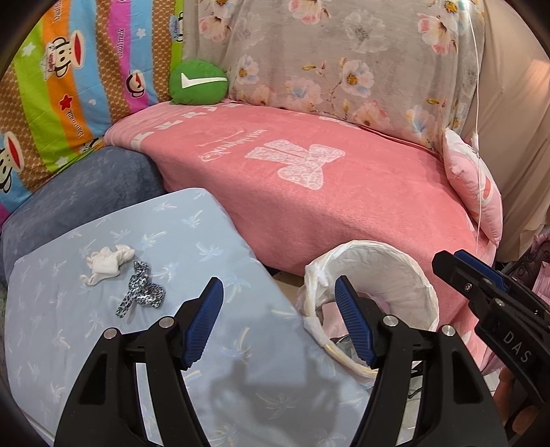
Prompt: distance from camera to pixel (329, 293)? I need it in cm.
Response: 44.1

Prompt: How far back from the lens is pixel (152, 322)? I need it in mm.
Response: 236

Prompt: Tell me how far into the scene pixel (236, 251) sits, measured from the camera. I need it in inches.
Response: 13.9

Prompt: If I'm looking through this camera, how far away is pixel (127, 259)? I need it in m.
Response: 0.276

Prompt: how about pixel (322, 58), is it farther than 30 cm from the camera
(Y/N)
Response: Y

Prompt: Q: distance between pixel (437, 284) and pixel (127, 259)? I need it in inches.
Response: 23.6

